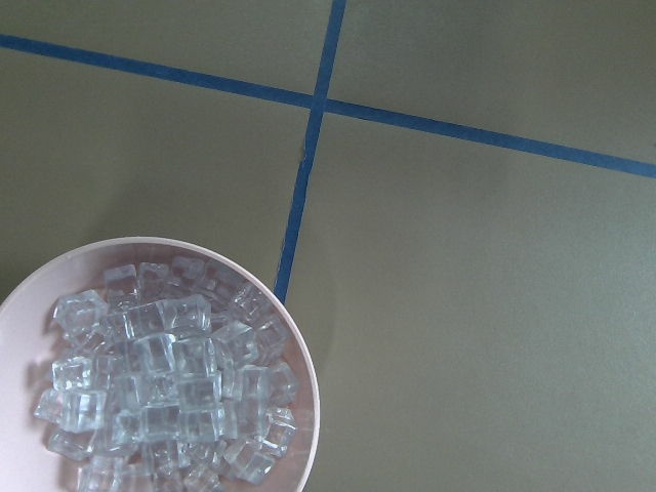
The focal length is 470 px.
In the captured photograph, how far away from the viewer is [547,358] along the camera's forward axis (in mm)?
369

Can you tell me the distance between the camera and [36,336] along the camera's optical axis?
0.308 meters

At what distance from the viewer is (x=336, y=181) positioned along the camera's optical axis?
365 mm

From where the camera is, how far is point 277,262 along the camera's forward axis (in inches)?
14.41

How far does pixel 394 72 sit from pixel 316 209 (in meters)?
0.121

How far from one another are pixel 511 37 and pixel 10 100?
0.388 meters

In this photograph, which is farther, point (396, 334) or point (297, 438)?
point (396, 334)

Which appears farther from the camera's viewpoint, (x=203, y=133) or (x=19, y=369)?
(x=203, y=133)

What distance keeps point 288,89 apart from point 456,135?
13.4cm

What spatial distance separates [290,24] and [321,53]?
1.28 inches

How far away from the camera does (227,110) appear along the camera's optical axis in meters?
0.363

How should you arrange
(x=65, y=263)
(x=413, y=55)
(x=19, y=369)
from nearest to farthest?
1. (x=65, y=263)
2. (x=19, y=369)
3. (x=413, y=55)

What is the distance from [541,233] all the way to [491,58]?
0.457 feet

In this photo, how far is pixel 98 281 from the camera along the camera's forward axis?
0.314m

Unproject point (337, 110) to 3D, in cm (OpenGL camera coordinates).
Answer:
(0.6, 10.3, -36.3)

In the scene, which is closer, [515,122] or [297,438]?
[297,438]

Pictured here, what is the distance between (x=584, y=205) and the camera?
14.41 inches

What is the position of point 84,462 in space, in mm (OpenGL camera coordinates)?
(-165, -147, -318)

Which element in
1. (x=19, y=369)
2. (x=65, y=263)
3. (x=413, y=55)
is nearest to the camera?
(x=65, y=263)

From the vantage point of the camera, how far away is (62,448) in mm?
316

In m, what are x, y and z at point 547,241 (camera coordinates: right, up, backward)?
(0.169, 0.002, -0.367)

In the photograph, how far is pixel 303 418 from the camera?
1.003ft

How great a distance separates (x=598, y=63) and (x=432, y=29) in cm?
13.0
